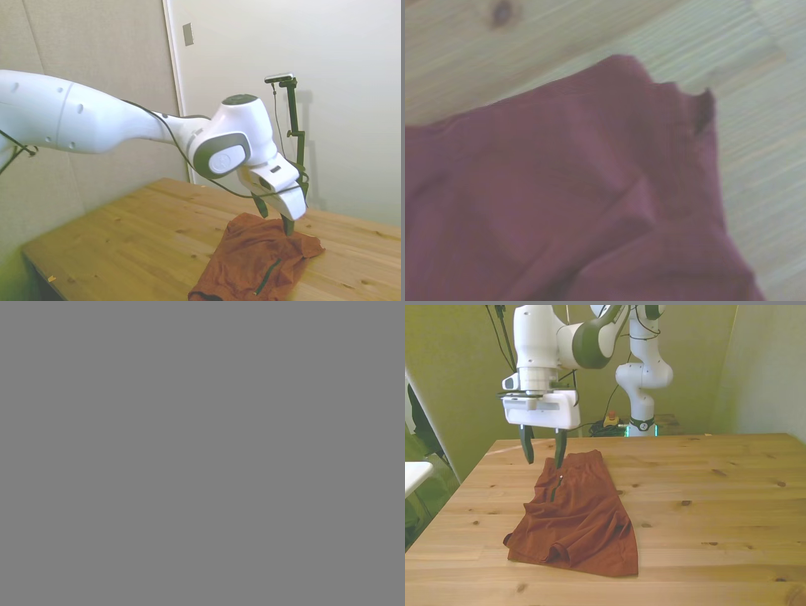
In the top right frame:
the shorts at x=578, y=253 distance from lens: 301 millimetres
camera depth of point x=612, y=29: 344 millimetres
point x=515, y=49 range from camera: 345 millimetres
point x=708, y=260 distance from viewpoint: 294 millimetres
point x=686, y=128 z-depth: 317 millimetres
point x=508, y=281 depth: 300 millimetres
